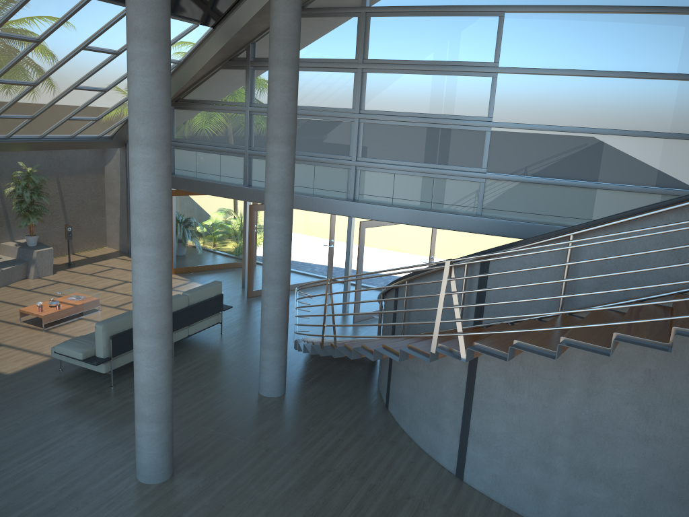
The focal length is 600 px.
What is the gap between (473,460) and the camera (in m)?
6.46

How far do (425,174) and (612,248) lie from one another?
19.5ft

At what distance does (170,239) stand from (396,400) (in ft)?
12.2

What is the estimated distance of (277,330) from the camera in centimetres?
805

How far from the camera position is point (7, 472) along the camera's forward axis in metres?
6.26

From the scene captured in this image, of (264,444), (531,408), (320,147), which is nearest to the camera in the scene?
(531,408)

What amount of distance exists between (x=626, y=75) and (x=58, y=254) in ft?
42.7

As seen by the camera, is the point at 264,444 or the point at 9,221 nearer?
the point at 264,444

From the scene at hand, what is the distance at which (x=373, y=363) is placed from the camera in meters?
9.63

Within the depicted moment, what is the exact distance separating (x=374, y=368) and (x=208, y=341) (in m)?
2.86

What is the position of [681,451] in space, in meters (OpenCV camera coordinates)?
(2.91, 1.66, 5.14)

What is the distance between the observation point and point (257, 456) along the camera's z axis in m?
6.83

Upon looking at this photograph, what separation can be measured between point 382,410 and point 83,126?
9173 mm

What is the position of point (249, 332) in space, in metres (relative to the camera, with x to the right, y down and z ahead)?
(-1.68, 1.32, 10.60)

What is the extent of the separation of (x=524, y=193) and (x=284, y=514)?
6841 millimetres

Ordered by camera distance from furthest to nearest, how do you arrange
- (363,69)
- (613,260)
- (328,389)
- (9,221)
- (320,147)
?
(9,221), (320,147), (363,69), (328,389), (613,260)

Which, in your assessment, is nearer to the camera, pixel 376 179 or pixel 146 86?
pixel 146 86

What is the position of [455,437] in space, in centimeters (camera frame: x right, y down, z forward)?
(124, 199, 665)

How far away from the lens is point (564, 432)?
5.66 m

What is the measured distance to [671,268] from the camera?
4.93 m

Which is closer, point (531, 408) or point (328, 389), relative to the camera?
point (531, 408)

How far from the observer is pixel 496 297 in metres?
6.01

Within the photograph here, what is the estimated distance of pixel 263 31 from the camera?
1177 cm
